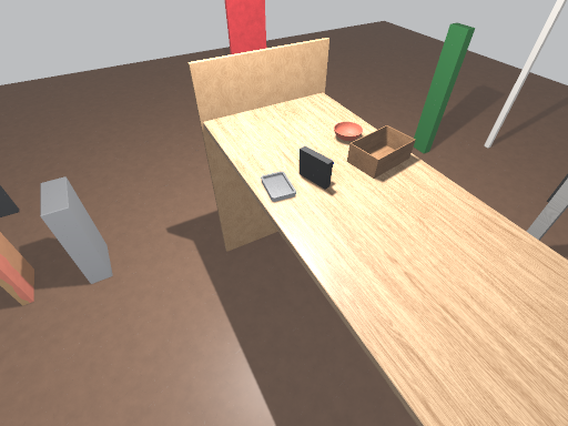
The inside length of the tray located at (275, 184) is 116 mm.
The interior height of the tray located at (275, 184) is 11 mm.
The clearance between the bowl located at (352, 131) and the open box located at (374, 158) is 64 mm.
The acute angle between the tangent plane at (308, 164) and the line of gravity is 0 deg.
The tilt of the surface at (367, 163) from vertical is 0 deg.
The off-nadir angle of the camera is 46 deg.
